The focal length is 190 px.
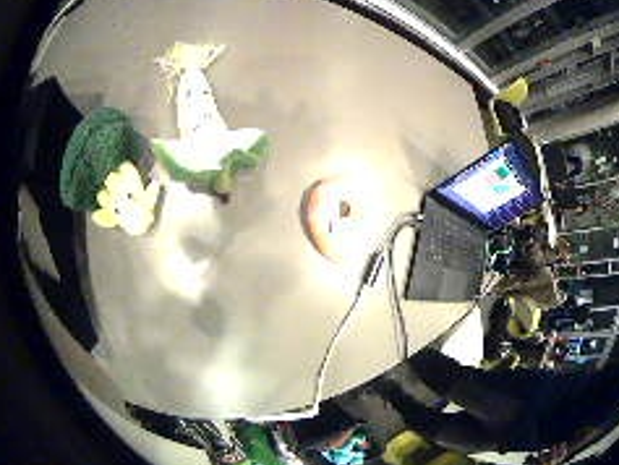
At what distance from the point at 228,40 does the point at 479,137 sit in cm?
89.6

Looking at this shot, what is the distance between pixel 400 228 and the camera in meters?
0.38

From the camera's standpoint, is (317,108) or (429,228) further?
(429,228)

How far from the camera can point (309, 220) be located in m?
0.31

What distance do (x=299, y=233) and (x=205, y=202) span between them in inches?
5.91

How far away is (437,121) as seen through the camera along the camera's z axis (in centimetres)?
43.0

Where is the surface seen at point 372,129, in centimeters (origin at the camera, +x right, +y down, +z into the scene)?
(12.7, -21.8, 36.2)

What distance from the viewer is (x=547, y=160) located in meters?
0.71

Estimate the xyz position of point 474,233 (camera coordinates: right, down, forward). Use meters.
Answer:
(0.487, 0.033, 0.464)

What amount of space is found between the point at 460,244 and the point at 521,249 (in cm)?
95.6

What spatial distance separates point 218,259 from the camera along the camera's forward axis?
291 mm

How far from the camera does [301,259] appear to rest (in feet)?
1.08

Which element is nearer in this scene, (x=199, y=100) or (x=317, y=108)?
(x=199, y=100)

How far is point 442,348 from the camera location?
0.93 meters

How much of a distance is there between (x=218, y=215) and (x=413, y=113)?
0.51m

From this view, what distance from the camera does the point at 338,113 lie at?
0.34 m

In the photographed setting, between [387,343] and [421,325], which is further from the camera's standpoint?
[421,325]

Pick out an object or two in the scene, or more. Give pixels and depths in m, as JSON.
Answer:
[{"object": "white radish plush", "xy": [197, 124], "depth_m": 0.214}, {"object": "orange doughnut toy", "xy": [330, 218], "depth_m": 0.312}, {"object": "open laptop", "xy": [471, 215], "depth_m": 0.434}, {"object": "white table", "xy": [265, 312], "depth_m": 0.313}]
